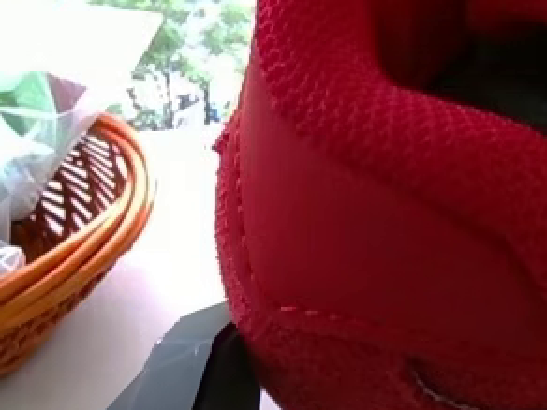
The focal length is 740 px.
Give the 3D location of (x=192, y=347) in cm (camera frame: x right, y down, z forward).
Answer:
(-0.9, 1.6, 8.6)

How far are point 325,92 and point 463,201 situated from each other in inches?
0.62

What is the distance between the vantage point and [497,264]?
0.059 m

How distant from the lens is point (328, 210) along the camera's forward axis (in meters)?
0.067

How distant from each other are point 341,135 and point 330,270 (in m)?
0.014

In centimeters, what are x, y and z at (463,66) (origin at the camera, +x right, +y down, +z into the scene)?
(2.1, -1.5, 8.1)

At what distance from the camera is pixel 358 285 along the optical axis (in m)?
0.069

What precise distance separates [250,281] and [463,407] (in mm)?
26

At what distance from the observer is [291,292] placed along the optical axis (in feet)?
0.244

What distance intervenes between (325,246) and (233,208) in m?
0.017

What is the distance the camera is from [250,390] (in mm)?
91

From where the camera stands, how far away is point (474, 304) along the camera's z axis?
0.206 ft

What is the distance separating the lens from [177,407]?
0.248 ft

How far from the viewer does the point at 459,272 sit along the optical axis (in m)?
0.062

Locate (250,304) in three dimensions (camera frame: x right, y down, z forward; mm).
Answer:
(-2, 11, 81)

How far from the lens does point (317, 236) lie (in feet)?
0.226
